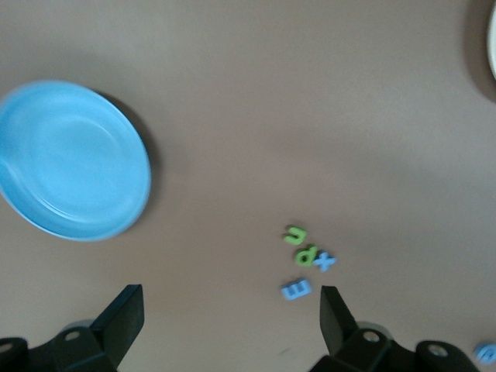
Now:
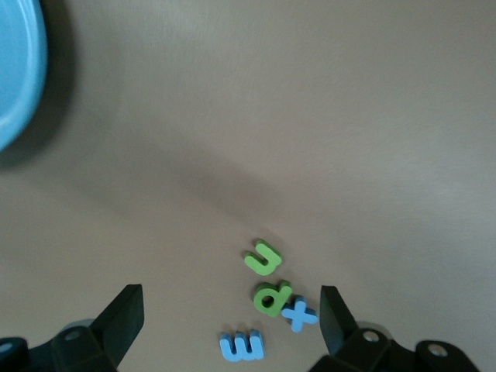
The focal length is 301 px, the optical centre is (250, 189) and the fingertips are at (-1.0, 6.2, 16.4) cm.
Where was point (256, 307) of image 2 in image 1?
[297, 264]
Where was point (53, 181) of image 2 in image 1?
[161, 226]
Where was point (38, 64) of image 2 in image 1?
[147, 170]
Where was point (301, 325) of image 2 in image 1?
[326, 266]
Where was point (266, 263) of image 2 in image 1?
[298, 237]
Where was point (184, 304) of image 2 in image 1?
[254, 275]
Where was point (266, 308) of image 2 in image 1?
[304, 262]
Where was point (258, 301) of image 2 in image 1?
[298, 260]
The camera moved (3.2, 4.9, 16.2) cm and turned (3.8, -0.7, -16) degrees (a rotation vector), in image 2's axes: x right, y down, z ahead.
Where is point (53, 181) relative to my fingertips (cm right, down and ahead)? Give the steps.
In image 1: (161, 226)
Lens distortion: small
Without the rotation = (161, 226) rotated by (-3.8, 0.7, 16) degrees = (155, 220)
Shift in x = 155 - 53 = 102 px
Pixels from centre = 155 - 250 = -95 px
Depth = (focal length * move right - pixels from centre * move ahead) / shift = (301 * 3.2 - (-95) * 16.2) / 102 = (963.2 - (-1539)) / 102 = 2502.2 / 102 = 24.5 cm
Right of the camera ≈ -16.2 cm
Down from the camera ≈ -0.6 cm
From the fingertips = (right, down, depth) - fingertips = (-16.2, -0.6, 24.5) - (-1.0, 6.2, 16.4) = (-15.2, -6.8, 8.1) cm
Would closing now pinch that exact spot? no
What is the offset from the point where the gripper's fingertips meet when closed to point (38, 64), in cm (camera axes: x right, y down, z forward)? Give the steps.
In image 1: (147, 170)
Lens distortion: small
Without the rotation = (147, 170) rotated by (-3.8, 0.7, 16) degrees = (158, 163)
Shift in x = 158 - 38 = 120 px
Pixels from centre = 158 - 250 = -92 px
Depth = (focal length * move right - pixels from centre * move ahead) / shift = (301 * 3.2 - (-92) * 16.2) / 120 = (963.2 - (-1490.4)) / 120 = 2453.6 / 120 = 20.4 cm
Right of the camera = (x - centre x) * depth / focal length = (38 - 250) * 20.4 / 301 = -14.4 cm
Down from the camera = (y - centre y) * depth / focal length = (64 - 189) * 20.4 / 301 = -8.5 cm
From the fingertips = (right, down, depth) - fingertips = (-14.4, -8.5, 20.4) - (-1.0, 6.2, 16.4) = (-13.4, -14.7, 4.0) cm
Would closing now pinch that exact spot? no
